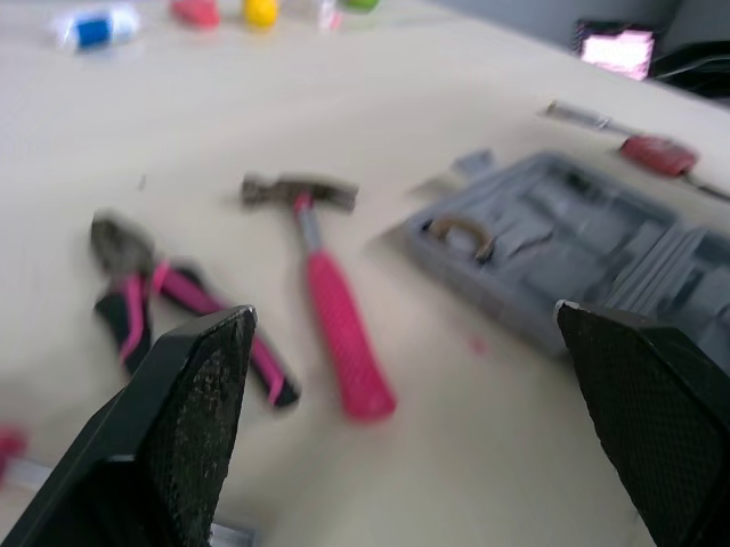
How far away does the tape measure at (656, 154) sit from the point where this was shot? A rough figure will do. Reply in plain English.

The tape measure at (656, 154) appears at a camera distance of 0.43 m.

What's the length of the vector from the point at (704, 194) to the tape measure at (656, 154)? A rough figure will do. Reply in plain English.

The distance separating the point at (704, 194) and the tape measure at (656, 154) is roughly 0.06 m.

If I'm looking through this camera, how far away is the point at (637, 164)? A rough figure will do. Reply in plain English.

The range from the camera to the point at (637, 164) is 0.45 m.

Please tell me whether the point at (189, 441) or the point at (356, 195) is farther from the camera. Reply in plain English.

In terms of distance to the camera, between the point at (189, 441) and the point at (356, 195) the larger belongs to the point at (356, 195).

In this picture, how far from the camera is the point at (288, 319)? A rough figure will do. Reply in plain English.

Looking through the camera, the point at (288, 319) is about 0.22 m away.

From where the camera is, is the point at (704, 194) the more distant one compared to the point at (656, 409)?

Yep

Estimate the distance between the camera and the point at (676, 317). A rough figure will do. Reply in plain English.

The camera's distance to the point at (676, 317) comes out to 0.25 m.

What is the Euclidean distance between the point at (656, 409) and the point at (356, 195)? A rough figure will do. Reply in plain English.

The actual distance between the point at (656, 409) and the point at (356, 195) is close to 0.27 m.

